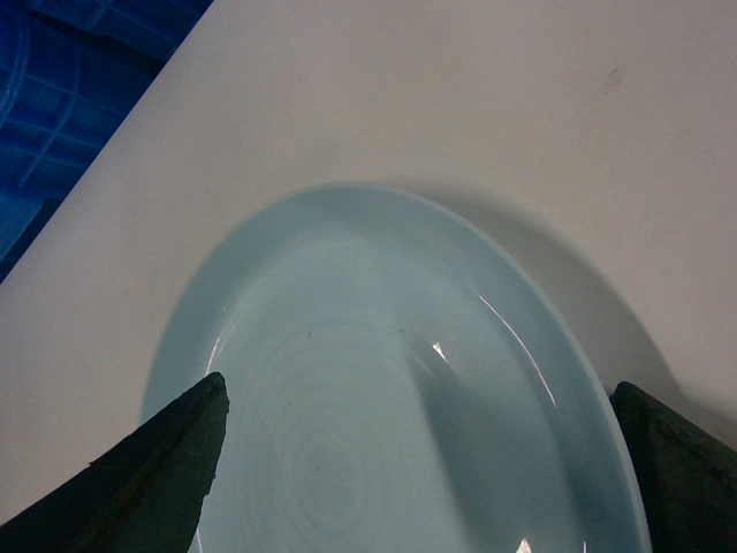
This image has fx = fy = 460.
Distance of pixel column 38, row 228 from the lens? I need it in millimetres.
374 mm
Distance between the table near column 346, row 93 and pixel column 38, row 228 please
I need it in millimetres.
331 mm
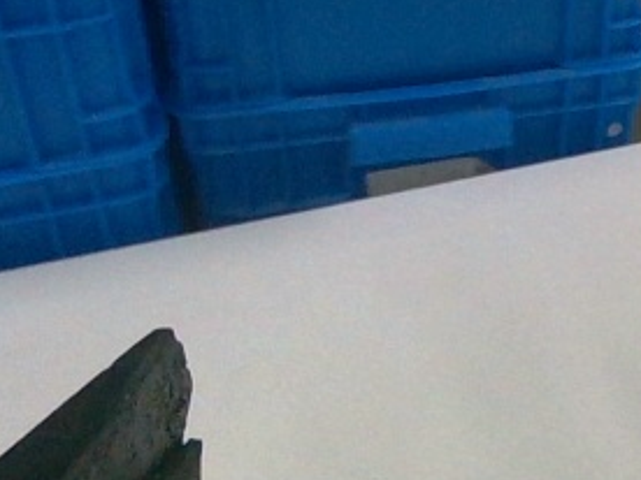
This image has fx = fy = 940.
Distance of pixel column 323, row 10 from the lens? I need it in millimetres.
557 mm
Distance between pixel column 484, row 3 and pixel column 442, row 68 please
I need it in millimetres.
50 mm
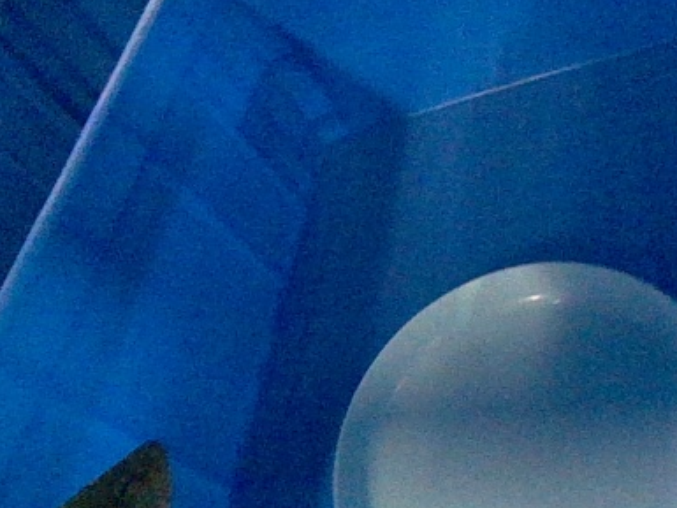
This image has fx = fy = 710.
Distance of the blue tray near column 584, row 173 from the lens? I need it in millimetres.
404 mm
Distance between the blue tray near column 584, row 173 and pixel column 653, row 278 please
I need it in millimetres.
87 mm
